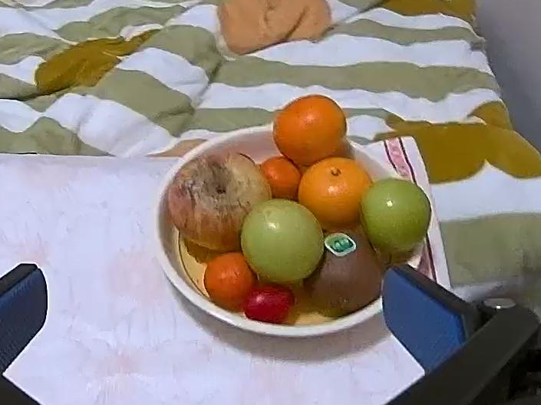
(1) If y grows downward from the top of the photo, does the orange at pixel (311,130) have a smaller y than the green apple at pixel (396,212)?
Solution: yes
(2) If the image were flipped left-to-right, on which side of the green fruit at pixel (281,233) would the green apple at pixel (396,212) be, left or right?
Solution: left
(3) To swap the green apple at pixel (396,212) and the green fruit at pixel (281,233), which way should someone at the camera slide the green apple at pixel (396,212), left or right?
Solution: left
